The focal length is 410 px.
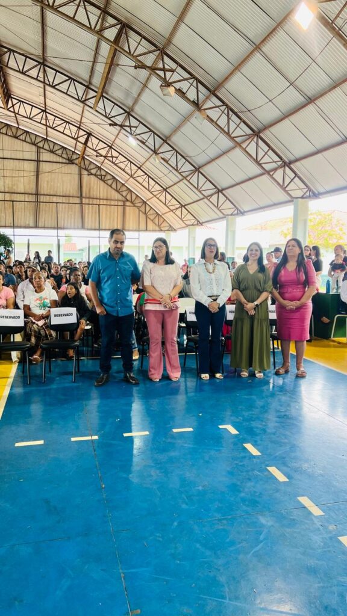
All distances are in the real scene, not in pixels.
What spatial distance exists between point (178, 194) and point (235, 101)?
8906 millimetres

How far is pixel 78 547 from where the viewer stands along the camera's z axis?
6.41 ft

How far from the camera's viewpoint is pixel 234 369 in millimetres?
5102

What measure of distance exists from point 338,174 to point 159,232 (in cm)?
1420

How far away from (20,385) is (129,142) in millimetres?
14203

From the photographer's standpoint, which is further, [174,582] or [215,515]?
[215,515]

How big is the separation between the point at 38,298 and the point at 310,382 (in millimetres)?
3416

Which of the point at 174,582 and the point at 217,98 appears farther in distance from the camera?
the point at 217,98

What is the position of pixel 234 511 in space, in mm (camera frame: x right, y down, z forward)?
(337, 1122, 2254)

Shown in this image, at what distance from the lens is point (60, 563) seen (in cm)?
185

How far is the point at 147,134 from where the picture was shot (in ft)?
48.9

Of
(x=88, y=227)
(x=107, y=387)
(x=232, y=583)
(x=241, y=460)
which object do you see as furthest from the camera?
(x=88, y=227)

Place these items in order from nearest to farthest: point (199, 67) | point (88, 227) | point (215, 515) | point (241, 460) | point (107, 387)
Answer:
point (215, 515)
point (241, 460)
point (107, 387)
point (199, 67)
point (88, 227)

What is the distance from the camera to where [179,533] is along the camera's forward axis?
2.07 metres

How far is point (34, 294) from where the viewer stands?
16.9ft

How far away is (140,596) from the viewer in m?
1.69

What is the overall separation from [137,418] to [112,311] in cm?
125

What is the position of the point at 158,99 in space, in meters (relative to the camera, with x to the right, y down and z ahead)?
(-0.45, -6.11, 11.98)

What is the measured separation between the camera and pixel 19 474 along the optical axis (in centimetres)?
260

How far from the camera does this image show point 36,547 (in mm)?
1953

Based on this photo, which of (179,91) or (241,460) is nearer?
(241,460)

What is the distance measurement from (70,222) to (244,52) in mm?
14818

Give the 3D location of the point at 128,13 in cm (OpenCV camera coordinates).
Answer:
(-98, -634, 880)
